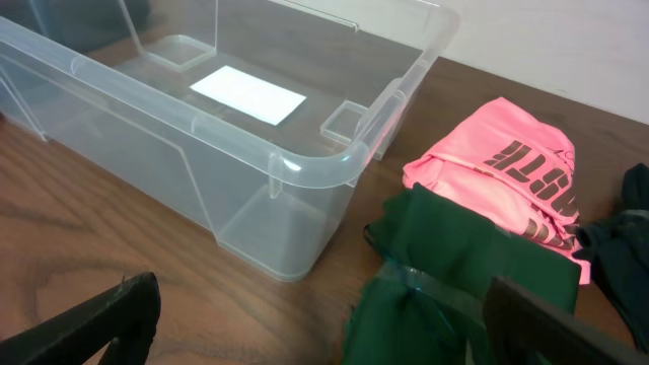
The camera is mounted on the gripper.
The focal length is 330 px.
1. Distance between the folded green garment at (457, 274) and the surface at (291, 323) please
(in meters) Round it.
0.11 meters
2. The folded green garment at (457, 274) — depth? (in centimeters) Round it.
21 centimeters
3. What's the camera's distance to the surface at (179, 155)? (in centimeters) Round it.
19 centimeters
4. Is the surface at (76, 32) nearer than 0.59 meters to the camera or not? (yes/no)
yes
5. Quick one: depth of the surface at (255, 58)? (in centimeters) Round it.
43 centimeters
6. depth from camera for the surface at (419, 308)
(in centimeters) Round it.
19 centimeters
